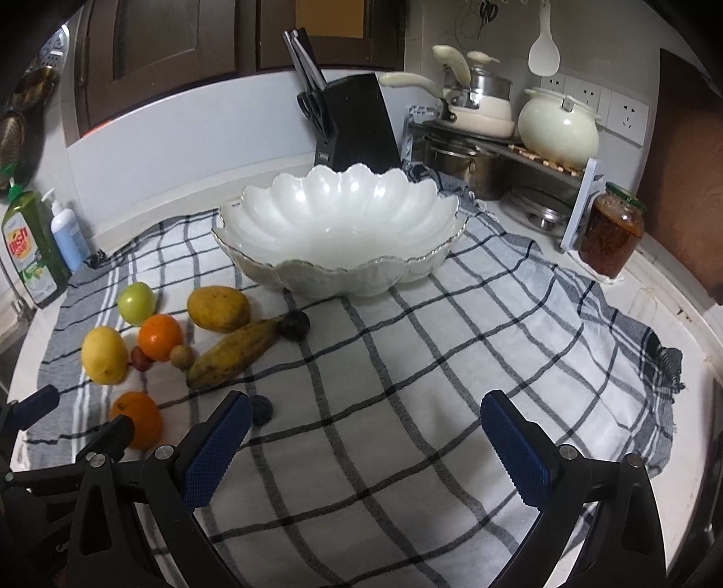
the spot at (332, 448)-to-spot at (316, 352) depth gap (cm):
5.9
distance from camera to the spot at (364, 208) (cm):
39.6
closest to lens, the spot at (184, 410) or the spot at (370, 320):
spot at (184, 410)
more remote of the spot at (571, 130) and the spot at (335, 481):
spot at (571, 130)
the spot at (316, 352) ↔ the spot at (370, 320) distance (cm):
5.9
